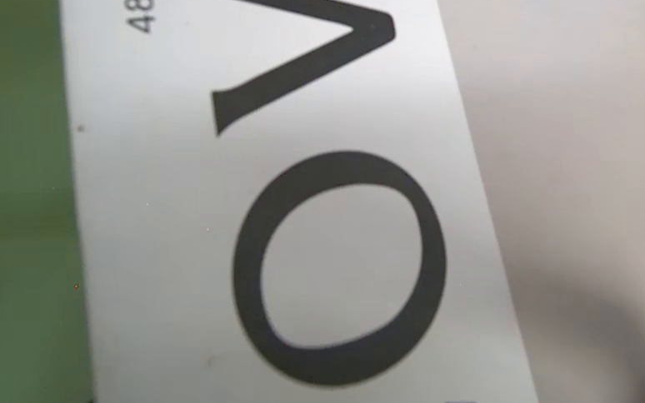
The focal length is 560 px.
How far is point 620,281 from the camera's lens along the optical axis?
0.095m

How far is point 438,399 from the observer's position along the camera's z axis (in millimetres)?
90

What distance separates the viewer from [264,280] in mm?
89

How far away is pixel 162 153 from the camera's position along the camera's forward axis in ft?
0.293

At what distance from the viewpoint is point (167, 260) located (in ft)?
0.288

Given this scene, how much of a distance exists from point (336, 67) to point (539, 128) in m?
0.039

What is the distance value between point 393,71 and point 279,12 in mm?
21

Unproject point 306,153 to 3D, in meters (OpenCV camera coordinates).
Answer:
(-0.002, -0.008, 0.092)

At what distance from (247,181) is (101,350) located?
1.07 inches

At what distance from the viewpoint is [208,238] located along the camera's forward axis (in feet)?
0.292

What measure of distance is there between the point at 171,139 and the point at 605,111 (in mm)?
77

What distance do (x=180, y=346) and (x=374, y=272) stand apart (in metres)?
0.028

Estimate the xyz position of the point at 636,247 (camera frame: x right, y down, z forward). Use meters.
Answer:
(0.057, 0.008, 0.096)

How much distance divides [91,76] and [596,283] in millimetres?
87

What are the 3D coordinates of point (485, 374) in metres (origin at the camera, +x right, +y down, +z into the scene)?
(0.026, 0.025, 0.091)

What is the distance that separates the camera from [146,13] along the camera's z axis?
9.1 cm

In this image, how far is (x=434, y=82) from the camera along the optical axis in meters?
0.095

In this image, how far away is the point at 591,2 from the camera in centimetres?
10.2
